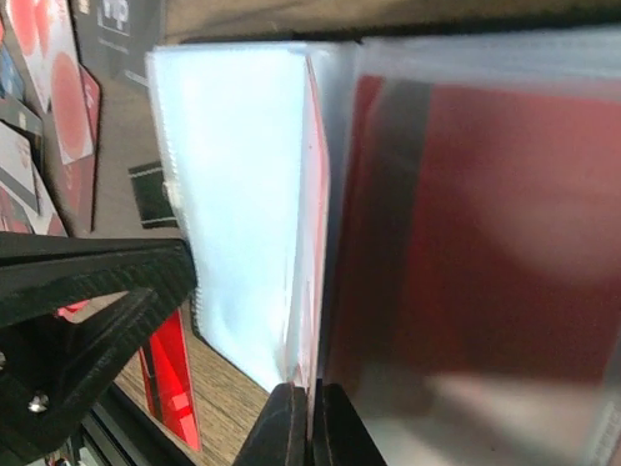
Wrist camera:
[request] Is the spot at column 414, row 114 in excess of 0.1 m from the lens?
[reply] No.
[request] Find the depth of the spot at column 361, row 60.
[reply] 0.093 m.
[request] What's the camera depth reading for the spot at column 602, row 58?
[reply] 0.065 m.
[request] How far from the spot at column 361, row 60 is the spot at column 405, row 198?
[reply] 0.028 m.
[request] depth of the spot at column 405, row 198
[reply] 0.092 m.
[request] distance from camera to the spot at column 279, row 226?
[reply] 0.122 m.
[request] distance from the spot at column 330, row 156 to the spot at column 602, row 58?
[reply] 0.052 m.
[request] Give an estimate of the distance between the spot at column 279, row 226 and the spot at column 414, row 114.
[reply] 0.048 m.
